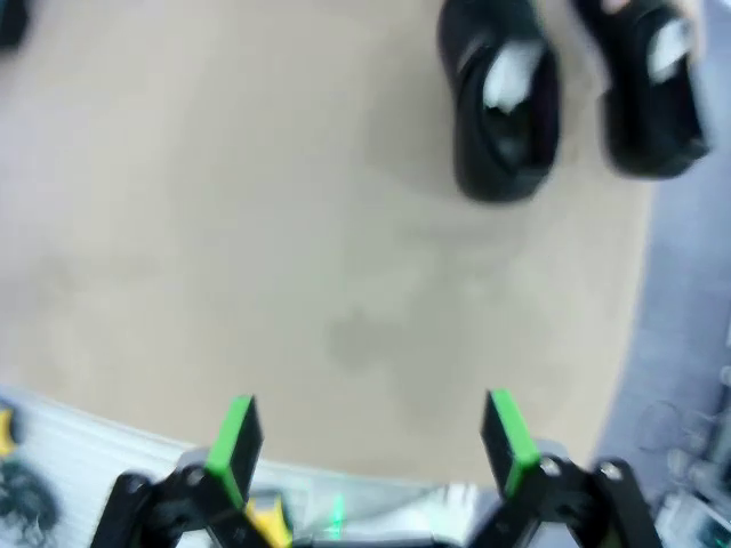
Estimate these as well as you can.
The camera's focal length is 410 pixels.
Checking: how far is the spot at pixel 679,233 from my camera right now in millimeters? Answer in JSON. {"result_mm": 1293}
how far away is the shoes at pixel 503,104 from the camera in this shot
Answer in millimeters. Answer in JSON. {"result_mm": 312}
How far into the scene is the spot at pixel 376,508, counting from the camera in millimeters? Answer in JSON. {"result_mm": 524}
What's the camera's distance to the spot at pixel 719,308 in millimeters? Answer in JSON. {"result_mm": 1339}
How far away from the viewer does the spot at pixel 601,287 sit in millimeters? Answer in JSON. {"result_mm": 377}
